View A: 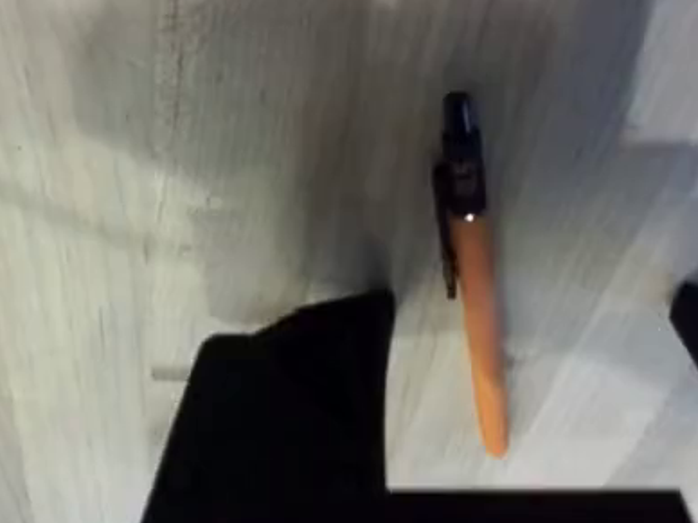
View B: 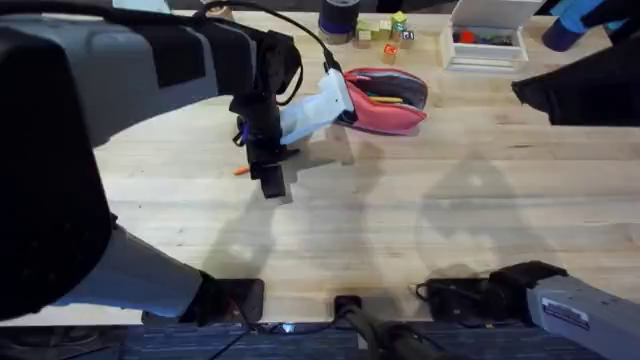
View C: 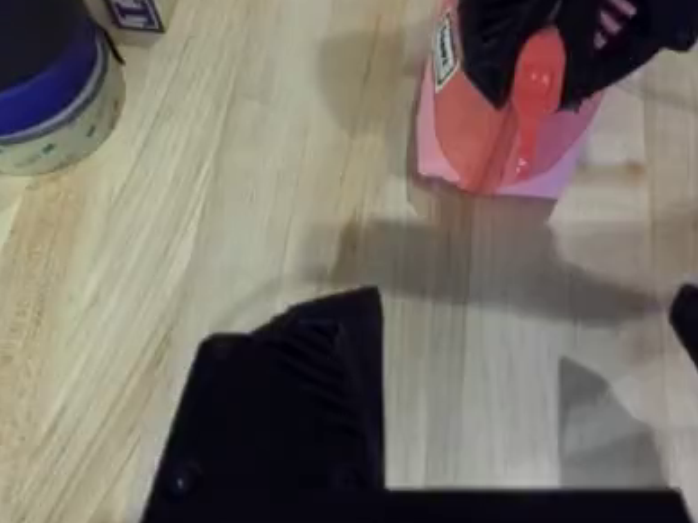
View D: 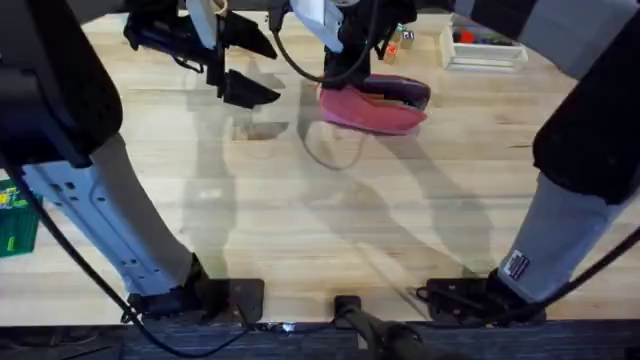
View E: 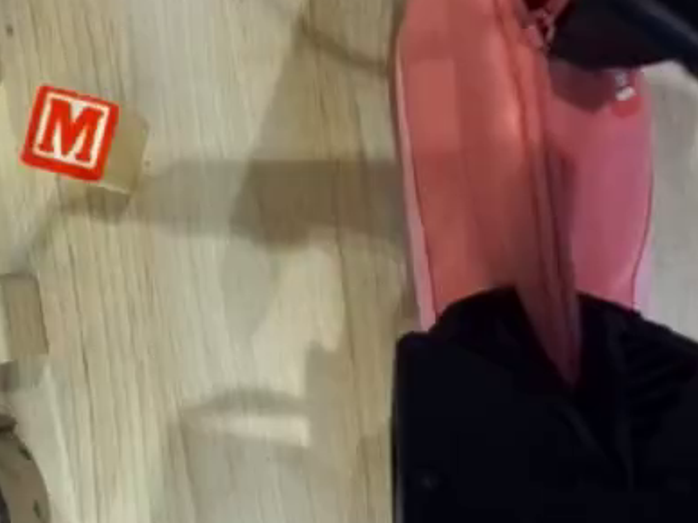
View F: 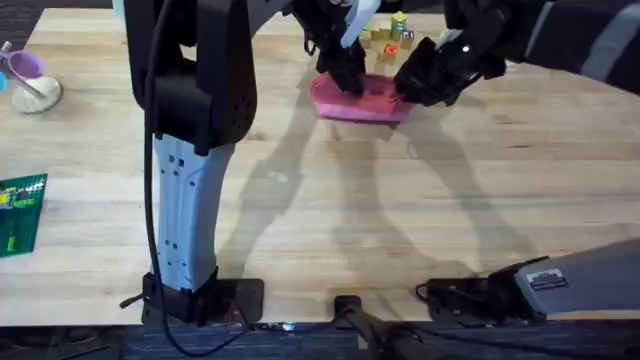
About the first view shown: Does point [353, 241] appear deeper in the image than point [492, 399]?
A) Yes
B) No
B)
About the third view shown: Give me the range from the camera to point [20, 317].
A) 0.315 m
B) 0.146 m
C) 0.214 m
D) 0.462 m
A)
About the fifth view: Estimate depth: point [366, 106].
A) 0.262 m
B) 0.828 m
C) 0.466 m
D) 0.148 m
A)
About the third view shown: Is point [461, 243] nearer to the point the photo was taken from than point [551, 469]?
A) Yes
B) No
B)
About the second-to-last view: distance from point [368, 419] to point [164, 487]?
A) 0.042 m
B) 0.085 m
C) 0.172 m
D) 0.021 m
B)
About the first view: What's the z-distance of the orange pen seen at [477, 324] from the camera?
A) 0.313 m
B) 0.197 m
B)
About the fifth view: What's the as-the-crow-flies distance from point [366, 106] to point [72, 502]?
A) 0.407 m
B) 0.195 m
B)
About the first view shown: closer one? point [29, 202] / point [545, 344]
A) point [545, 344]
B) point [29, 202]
B)
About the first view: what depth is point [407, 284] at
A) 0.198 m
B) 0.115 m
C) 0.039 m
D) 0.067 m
A)
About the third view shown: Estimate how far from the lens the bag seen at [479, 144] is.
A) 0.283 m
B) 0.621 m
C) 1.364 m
A)
